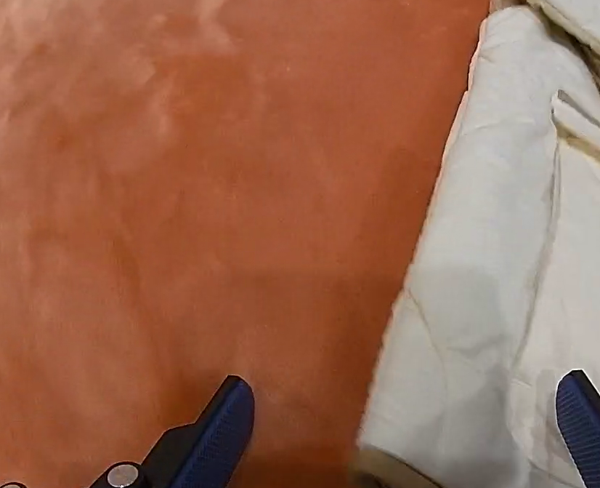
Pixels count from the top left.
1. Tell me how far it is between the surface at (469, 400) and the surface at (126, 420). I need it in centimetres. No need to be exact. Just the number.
10
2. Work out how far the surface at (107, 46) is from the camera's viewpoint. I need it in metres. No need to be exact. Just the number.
0.18
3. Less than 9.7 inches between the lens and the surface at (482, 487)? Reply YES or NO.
YES
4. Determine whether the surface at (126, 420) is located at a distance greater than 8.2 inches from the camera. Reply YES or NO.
NO
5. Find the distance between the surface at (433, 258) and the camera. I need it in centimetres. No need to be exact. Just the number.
13
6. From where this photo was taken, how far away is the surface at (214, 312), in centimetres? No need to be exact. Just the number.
13
